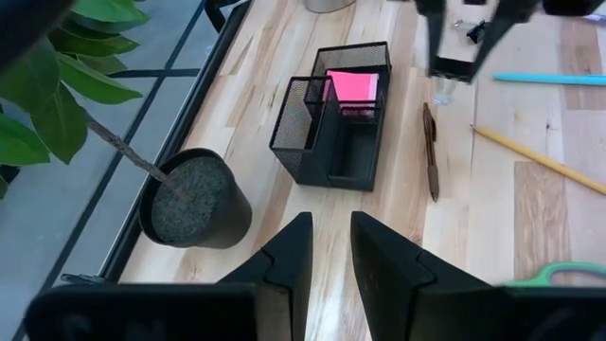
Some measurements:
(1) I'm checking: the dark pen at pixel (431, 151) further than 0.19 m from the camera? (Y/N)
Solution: Y.
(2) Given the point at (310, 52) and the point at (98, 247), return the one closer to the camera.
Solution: The point at (310, 52).
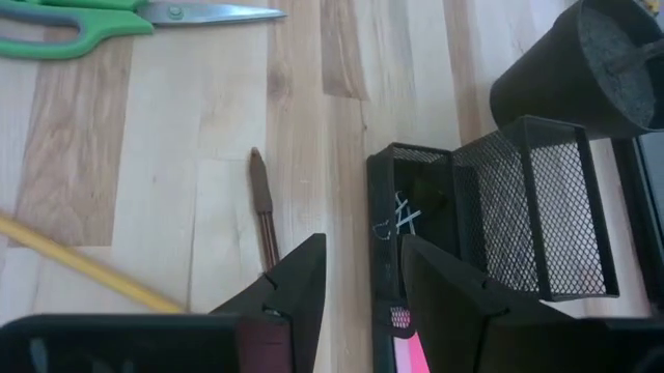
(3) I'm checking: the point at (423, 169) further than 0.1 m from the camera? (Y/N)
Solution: Y.
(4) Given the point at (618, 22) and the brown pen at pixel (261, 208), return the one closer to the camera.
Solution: The brown pen at pixel (261, 208).
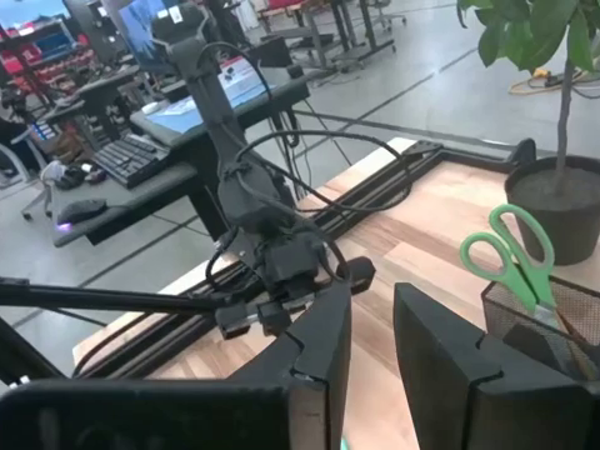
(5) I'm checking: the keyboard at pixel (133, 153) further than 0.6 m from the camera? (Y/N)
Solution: Y.
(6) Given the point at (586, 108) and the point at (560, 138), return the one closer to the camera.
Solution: The point at (560, 138).
